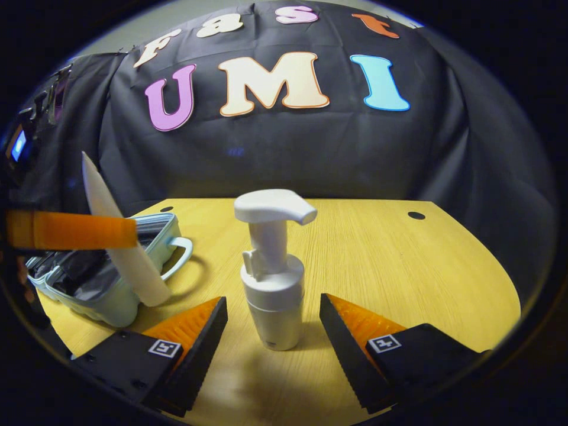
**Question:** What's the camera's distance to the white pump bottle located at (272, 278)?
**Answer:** About 11.4 cm.

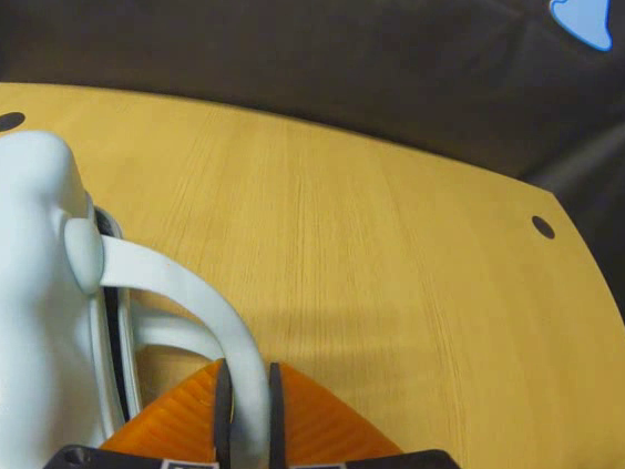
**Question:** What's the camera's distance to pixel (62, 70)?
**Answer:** About 40.2 cm.

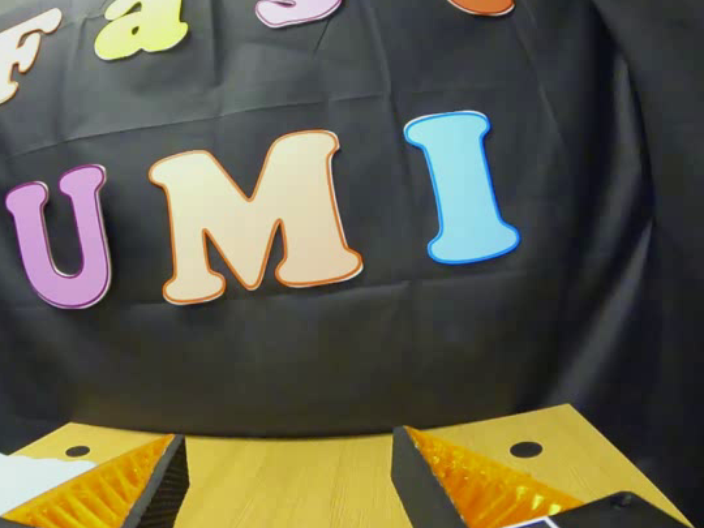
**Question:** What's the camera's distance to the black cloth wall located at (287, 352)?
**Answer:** About 74.3 cm.

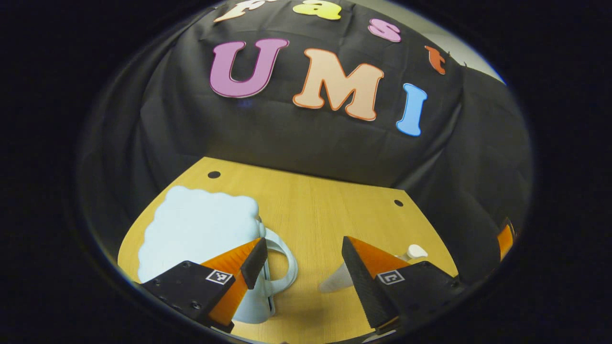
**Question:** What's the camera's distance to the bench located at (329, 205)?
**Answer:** About 53.8 cm.

